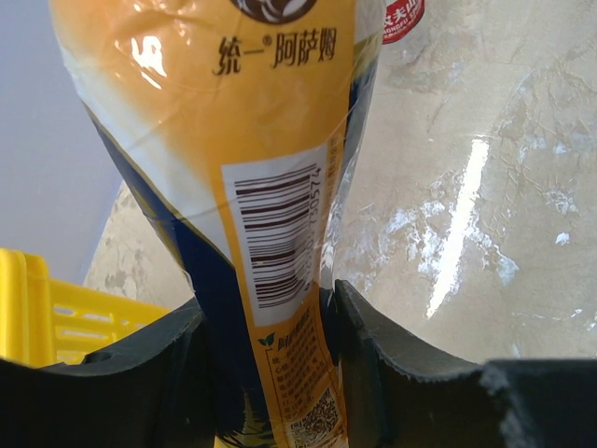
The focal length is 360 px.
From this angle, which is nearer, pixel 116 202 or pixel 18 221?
pixel 18 221

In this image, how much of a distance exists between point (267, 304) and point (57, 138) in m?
0.57

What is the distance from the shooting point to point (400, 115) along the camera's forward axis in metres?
0.38

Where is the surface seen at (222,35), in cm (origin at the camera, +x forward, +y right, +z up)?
(4.7, -1.1, 2.5)

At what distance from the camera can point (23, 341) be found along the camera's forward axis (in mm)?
191

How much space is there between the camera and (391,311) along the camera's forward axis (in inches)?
13.17

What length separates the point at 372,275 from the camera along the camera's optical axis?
35.2cm

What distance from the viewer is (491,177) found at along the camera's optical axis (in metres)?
0.32

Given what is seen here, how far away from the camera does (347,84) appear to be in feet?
0.20

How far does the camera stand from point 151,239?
1.702 feet

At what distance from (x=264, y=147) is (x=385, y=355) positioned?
0.05 meters

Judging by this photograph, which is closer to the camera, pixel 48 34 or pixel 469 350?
pixel 469 350

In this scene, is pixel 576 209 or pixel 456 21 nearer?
pixel 576 209

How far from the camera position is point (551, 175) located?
0.30 metres

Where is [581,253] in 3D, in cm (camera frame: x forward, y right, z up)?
(27.8, 21.4, -2.1)

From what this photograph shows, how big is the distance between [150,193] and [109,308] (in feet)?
0.81

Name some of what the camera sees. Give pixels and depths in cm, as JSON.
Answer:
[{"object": "orange bottle", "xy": [233, 121], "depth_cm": 5.3}]

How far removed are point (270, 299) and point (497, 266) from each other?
0.924 ft
